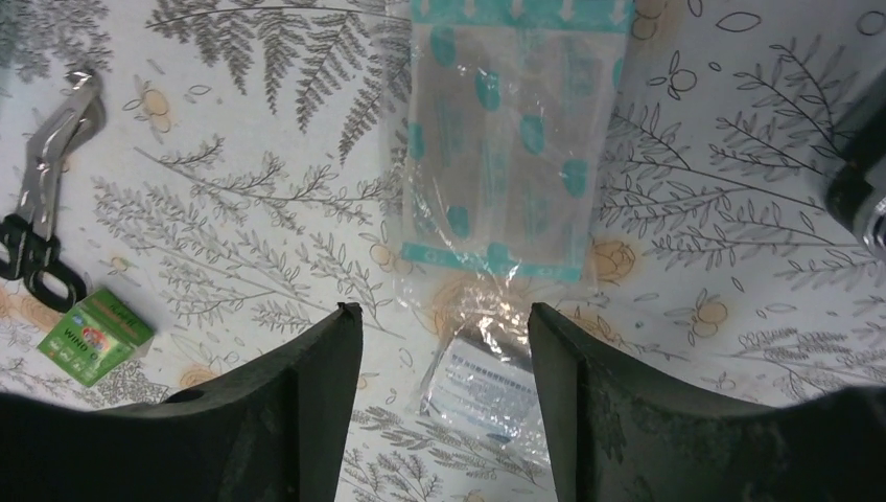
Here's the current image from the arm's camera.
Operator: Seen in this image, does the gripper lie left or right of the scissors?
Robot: Right
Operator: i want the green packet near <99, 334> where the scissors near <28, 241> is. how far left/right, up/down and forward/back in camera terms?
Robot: Left by 3.2 cm, up by 4.7 cm and back by 0.4 cm
